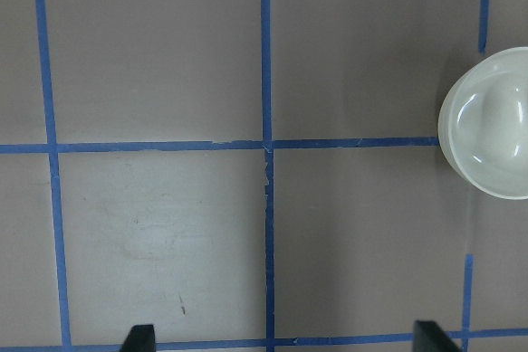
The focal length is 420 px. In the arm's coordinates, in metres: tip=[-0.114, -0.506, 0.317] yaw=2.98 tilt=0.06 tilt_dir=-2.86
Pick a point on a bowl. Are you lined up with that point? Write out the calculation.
Bowl: pixel (486, 124)
Spot straight below the gripper: (247, 206)
Error right in the picture ≈ 0.272 m
Error up in the picture ≈ 0.088 m
Picture right, in the arm's axes = (cos(yaw), sin(yaw)) = (cos(2.98), sin(2.98)) = (-0.987, 0.161)
Picture up, in the arm's axes = (-sin(yaw), cos(yaw)) = (-0.161, -0.987)
Move = error right * picture right + error up * picture up = 0.272 * (-0.987, 0.161) + 0.088 * (-0.161, -0.987) = (-0.283, -0.043) m
Goal = tip + move = (-0.114, -0.506) + (-0.283, -0.043) = (-0.397, -0.549) m
Length of the move = sqrt((-0.283)^2 + (-0.043)^2) = 0.286 m
Lined up (within 0.02 m)? 0.286 >= 0.02, so no
